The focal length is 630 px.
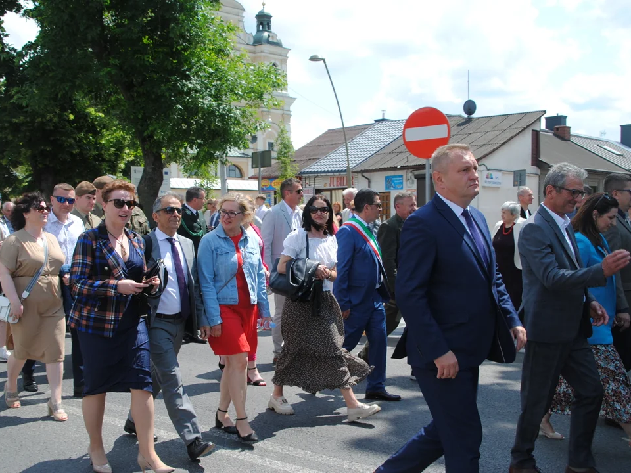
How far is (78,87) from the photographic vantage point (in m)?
16.7

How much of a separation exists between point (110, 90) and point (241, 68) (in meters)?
3.90

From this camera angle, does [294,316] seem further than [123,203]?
Yes

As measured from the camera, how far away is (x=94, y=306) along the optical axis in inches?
155

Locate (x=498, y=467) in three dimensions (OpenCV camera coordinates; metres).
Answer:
(1.22, 1.53, 4.18)

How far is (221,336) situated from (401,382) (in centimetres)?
254

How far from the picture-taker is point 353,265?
5.74 meters

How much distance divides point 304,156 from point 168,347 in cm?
3662

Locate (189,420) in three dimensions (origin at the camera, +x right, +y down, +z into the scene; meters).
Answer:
(-0.86, 1.26, 4.26)

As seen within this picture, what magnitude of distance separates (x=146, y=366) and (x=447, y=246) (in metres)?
2.15

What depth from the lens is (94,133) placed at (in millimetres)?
23560

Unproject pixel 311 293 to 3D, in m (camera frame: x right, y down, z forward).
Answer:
(-0.03, 0.48, 5.18)

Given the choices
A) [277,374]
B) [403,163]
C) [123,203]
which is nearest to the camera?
[123,203]

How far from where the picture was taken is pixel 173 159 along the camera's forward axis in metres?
18.5

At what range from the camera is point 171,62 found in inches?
647

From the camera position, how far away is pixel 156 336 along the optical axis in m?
4.31

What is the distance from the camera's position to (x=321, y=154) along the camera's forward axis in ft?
127

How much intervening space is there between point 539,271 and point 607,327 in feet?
4.03

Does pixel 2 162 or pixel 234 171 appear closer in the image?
pixel 2 162

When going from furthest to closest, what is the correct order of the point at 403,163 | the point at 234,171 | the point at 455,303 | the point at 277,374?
the point at 234,171 > the point at 403,163 > the point at 277,374 > the point at 455,303

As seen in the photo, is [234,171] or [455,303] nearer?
[455,303]

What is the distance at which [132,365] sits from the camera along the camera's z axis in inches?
156

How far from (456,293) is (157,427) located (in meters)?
3.12
